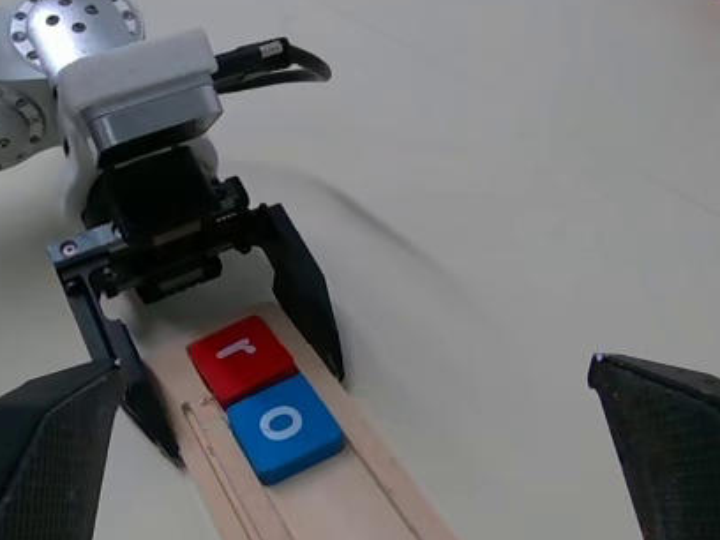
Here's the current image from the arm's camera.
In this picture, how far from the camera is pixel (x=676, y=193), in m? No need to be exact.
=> 0.36m
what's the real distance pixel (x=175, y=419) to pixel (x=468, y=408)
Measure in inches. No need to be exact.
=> 4in
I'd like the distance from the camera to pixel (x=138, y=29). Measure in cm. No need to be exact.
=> 27cm
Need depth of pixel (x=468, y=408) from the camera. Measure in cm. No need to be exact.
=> 26cm
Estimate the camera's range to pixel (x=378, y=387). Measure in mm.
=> 264mm
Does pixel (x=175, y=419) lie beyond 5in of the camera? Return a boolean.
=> true
